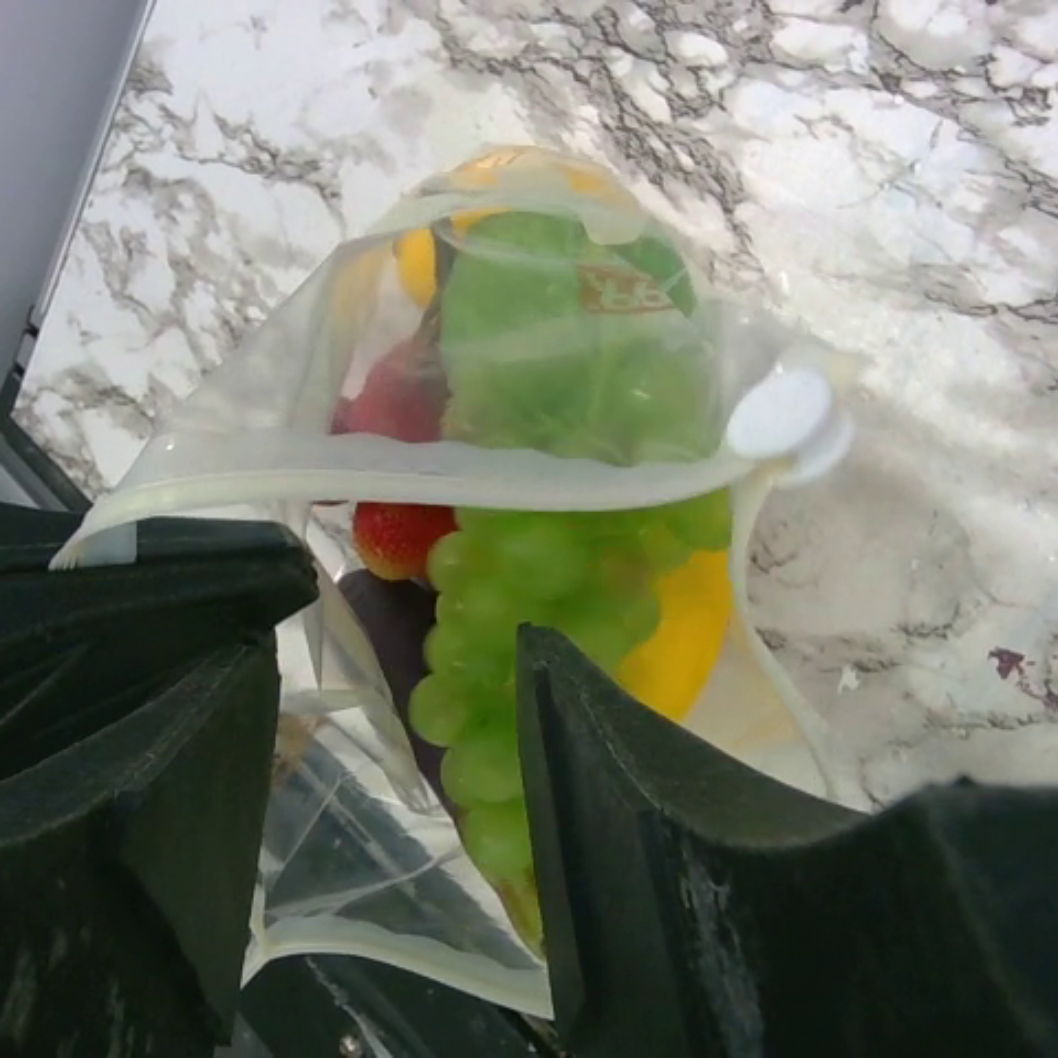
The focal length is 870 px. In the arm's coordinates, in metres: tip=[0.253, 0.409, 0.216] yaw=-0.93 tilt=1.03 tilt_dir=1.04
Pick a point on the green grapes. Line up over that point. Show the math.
Green grapes: at (549, 574)
Spot straight below the gripper: (721, 601)
Offset right in the picture ~ 0.004 m
Offset up in the picture ~ 0.012 m
Picture right, in the arm's axes = (cos(yaw), sin(yaw)) = (cos(-0.93), sin(-0.93)) = (0.598, -0.802)
Picture up, in the arm's axes = (-sin(yaw), cos(yaw)) = (0.802, 0.598)
Move = offset right * picture right + offset up * picture up = 0.004 * (0.598, -0.802) + 0.012 * (0.802, 0.598) = (0.012, 0.004) m
Target = tip + move = (0.253, 0.409) + (0.012, 0.004) = (0.265, 0.413) m
Length of the move = sqrt(0.012**2 + 0.004**2) = 0.013 m
Lined up to begin with (within 0.02 m)? 0.013 < 0.02, so yes
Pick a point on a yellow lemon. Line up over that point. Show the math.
Yellow lemon: at (693, 629)
Spot straight below the gripper: (721, 601)
Offset right in the picture ~ 0.020 m (measured in the arm's xy plane; from this camera angle, the point appears left of the landing spot)
Offset up in the picture ~ -0.003 m
Picture right, in the arm's axes = (cos(yaw), sin(yaw)) = (cos(-0.93), sin(-0.93)) = (0.598, -0.802)
Picture up, in the arm's axes = (-sin(yaw), cos(yaw)) = (0.802, 0.598)
Move = offset right * picture right + offset up * picture up = 0.020 * (0.598, -0.802) + (-0.003) * (0.802, 0.598) = (0.010, -0.018) m
Target = tip + move = (0.253, 0.409) + (0.010, -0.018) = (0.263, 0.391) m
Length of the move = sqrt(0.010**2 + (-0.018)**2) = 0.021 m
Lined up to begin with (within 0.02 m)? 0.021 >= 0.02, so no
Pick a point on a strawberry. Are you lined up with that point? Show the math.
Strawberry: at (402, 536)
Spot straight below the gripper: (721, 601)
Offset right in the picture ~ -0.079 m
Offset up in the picture ~ 0.025 m
Picture right, in the arm's axes = (cos(yaw), sin(yaw)) = (cos(-0.93), sin(-0.93)) = (0.598, -0.802)
Picture up, in the arm's axes = (-sin(yaw), cos(yaw)) = (0.802, 0.598)
Move = offset right * picture right + offset up * picture up = -0.079 * (0.598, -0.802) + 0.025 * (0.802, 0.598) = (-0.027, 0.078) m
Target = tip + move = (0.253, 0.409) + (-0.027, 0.078) = (0.226, 0.487) m
Length of the move = sqrt((-0.027)**2 + 0.078**2) = 0.083 m
Lined up (within 0.02 m)? 0.083 >= 0.02, so no
